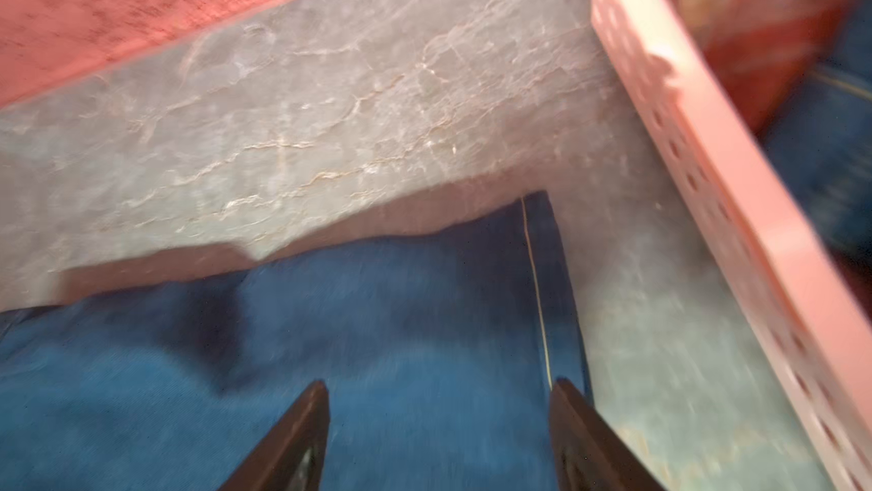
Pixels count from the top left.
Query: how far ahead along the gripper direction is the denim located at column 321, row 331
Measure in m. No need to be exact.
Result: around 0.07 meters
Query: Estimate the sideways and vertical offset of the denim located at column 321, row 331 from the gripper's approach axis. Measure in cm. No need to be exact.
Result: left 6 centimeters and down 5 centimeters
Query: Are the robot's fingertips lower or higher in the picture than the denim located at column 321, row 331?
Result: lower
